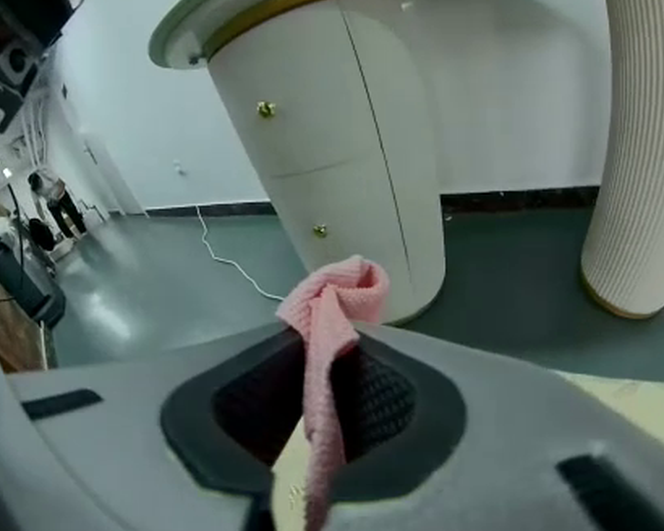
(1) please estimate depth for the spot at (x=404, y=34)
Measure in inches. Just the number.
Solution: 10.4
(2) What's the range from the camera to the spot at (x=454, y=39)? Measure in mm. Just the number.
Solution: 452
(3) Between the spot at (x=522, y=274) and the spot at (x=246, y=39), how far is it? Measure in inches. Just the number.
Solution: 33.4
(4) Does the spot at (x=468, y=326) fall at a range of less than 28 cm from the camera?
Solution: No.
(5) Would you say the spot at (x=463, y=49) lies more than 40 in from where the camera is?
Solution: No.
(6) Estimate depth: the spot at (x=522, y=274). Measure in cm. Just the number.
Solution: 62.8
